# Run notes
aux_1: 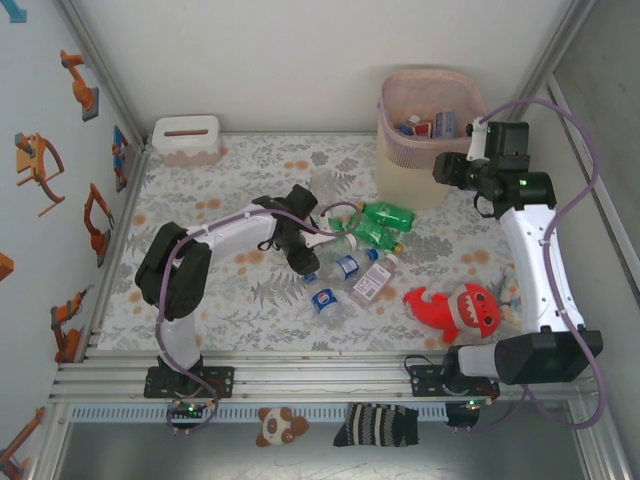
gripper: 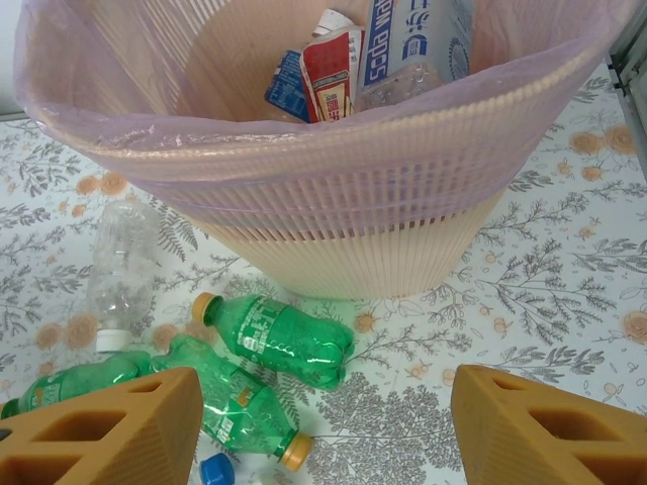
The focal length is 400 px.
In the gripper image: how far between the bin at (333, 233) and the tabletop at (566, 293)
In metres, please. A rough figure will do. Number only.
0.29

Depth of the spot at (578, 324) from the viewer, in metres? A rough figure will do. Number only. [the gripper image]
0.37

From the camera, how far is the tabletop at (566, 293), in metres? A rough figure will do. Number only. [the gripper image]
0.38

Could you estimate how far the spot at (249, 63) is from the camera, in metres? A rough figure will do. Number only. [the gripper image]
0.36

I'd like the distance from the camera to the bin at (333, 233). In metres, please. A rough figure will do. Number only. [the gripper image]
0.21

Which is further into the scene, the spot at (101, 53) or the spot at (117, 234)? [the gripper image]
spot at (117, 234)

